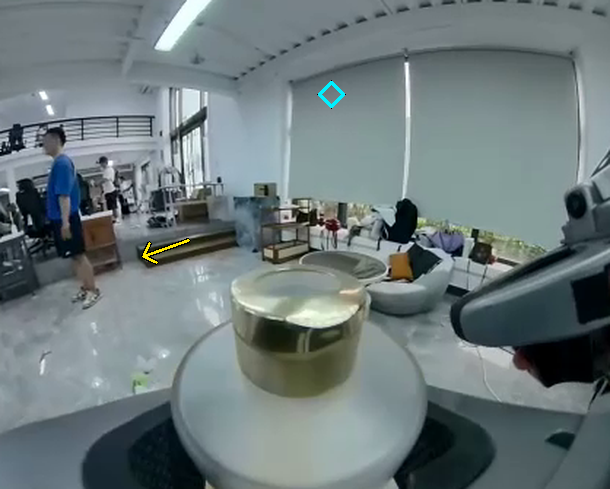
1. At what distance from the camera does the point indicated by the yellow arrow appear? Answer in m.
2.51 m
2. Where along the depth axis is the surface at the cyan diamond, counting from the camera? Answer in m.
2.63 m
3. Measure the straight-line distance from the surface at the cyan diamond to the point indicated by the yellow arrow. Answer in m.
3.23 m
